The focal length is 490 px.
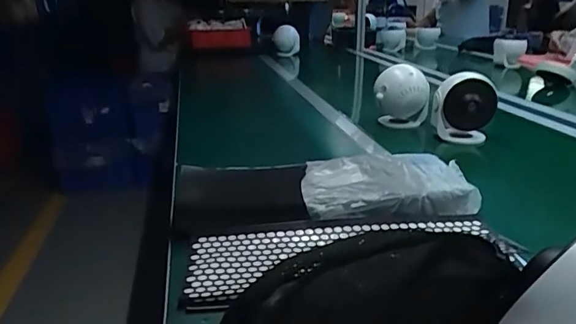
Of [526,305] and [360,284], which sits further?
[360,284]

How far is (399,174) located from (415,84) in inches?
16.73

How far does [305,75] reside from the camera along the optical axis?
2226 millimetres

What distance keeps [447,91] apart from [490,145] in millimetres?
357

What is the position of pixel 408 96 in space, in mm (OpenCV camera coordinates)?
(248, -134, 999)

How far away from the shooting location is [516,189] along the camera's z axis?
52.83 inches

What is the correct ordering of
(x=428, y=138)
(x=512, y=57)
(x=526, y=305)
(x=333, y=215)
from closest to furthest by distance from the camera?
(x=526, y=305) → (x=333, y=215) → (x=428, y=138) → (x=512, y=57)

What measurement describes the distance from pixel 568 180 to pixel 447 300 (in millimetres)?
1175

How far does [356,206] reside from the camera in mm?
582

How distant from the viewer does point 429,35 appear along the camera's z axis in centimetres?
214.2

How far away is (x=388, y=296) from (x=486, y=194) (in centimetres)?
106.6

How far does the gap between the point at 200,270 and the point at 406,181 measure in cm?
29.0

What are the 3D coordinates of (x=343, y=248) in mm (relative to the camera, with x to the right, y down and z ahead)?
(46, 72, 405)

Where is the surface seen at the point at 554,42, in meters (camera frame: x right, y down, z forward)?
(0.980, -0.441, 1.786)

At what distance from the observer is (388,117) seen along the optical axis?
3.527ft

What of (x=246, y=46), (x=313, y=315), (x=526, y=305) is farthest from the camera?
(x=246, y=46)

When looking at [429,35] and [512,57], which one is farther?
[429,35]

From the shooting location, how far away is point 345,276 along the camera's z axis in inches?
14.56

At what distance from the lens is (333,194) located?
1.950 ft

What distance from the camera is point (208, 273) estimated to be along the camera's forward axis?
50.8 centimetres

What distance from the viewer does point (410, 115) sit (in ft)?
3.449

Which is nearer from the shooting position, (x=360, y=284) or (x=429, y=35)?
(x=360, y=284)

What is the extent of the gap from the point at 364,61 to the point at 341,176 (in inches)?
61.33
